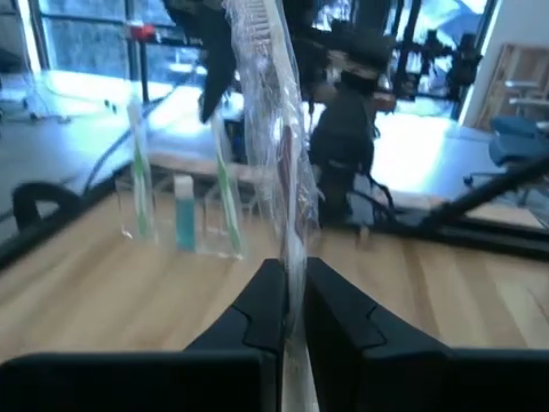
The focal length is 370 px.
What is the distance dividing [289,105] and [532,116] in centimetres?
283.1

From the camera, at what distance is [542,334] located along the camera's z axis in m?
0.406

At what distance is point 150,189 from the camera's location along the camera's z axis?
1.579 feet

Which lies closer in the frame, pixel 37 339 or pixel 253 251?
pixel 37 339

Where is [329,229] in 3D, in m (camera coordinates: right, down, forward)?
(0.084, 0.036, 0.571)

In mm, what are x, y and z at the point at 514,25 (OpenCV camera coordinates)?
(2334, -1757, 3680)

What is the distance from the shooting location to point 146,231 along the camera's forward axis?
0.500 metres

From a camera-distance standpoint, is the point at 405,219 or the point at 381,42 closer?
the point at 381,42

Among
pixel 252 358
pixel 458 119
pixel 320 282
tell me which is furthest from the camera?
pixel 458 119

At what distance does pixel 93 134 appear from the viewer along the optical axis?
3.360 metres

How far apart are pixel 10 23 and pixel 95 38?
0.846m

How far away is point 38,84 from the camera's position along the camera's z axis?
4.151 meters

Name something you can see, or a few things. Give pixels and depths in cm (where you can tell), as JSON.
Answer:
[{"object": "wrapped toothbrush", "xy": [272, 149], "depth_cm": 11.1}, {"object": "clear tumbler", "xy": [182, 218]}]

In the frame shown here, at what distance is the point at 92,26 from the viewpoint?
13.789 feet

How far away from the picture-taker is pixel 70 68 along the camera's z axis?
14.557 feet

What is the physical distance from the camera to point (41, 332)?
0.341 m

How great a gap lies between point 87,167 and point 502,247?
279.5 cm

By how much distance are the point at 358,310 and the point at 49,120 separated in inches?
168.50
